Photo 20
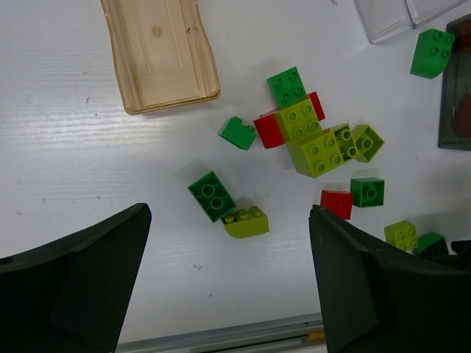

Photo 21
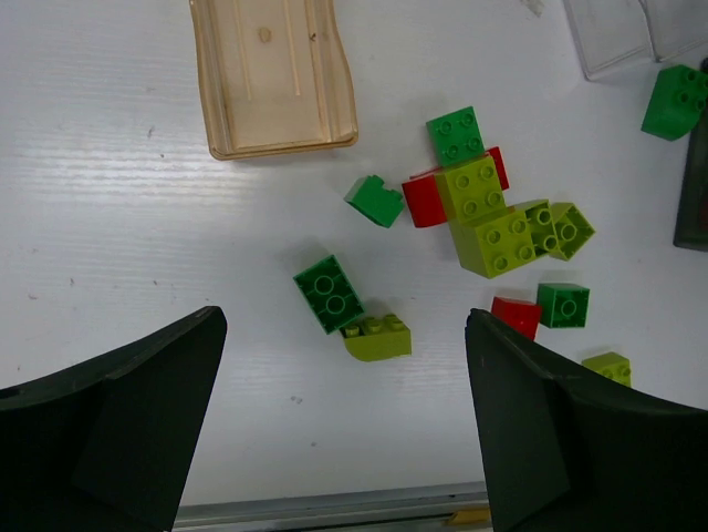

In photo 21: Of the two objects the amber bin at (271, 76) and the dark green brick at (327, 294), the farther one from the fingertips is the amber bin.
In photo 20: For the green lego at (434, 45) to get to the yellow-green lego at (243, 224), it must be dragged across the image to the left.
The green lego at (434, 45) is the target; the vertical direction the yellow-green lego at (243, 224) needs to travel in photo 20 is up.
